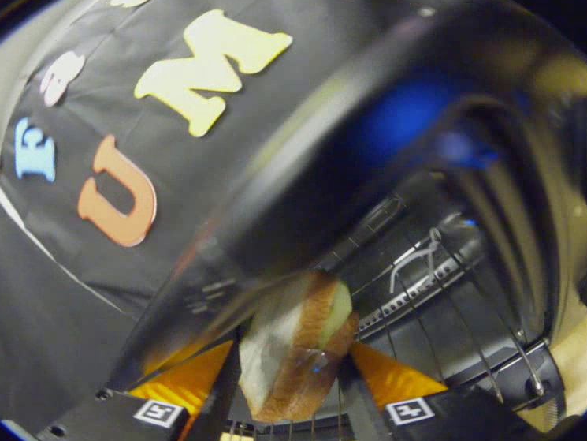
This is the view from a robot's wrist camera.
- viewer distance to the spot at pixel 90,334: 53.2cm
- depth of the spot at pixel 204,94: 48.5cm
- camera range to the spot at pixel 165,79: 47.1cm
